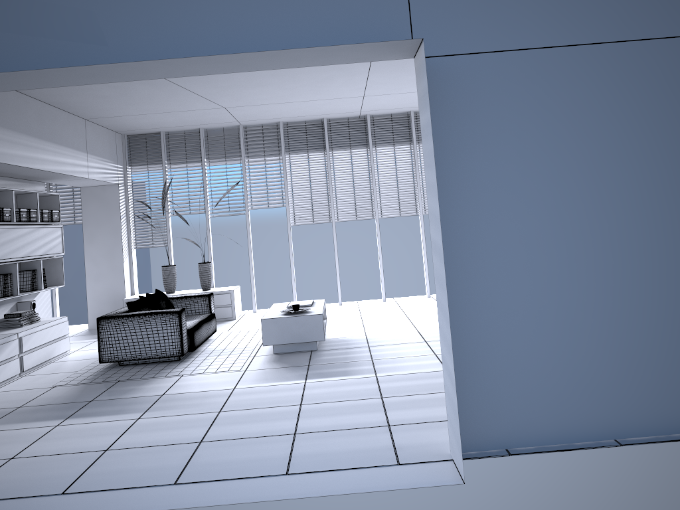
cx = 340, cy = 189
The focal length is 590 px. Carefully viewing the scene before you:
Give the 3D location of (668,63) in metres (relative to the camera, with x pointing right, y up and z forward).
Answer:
(1.88, 0.73, 3.36)

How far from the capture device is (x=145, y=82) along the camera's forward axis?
6.49 meters

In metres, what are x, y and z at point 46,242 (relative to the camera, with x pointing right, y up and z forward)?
(-3.72, -0.67, 7.42)

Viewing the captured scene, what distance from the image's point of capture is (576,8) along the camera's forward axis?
11.1ft

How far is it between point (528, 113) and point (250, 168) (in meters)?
6.81

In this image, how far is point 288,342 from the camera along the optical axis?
610 centimetres

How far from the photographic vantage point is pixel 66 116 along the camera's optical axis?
760cm

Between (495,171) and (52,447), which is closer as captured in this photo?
(495,171)

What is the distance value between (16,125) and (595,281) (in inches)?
234

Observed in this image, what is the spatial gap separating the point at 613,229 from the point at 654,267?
1.02ft

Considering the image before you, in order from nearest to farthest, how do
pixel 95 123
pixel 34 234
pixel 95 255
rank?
pixel 34 234 → pixel 95 123 → pixel 95 255

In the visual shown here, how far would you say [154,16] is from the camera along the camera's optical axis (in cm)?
336

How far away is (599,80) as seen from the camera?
3.35 metres

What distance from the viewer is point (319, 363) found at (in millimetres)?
5588

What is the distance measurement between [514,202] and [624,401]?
1249 millimetres

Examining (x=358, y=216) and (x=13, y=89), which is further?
(x=358, y=216)

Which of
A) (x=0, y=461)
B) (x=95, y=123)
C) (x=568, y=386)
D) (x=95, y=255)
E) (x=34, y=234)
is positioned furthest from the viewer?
(x=95, y=255)

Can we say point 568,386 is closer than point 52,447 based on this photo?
Yes

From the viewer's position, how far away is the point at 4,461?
3.68 m

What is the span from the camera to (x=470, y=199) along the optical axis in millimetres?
3307

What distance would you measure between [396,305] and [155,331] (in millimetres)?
3993

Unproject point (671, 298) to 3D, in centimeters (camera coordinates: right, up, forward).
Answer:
(185, -61, 328)

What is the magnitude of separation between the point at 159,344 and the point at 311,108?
414 cm
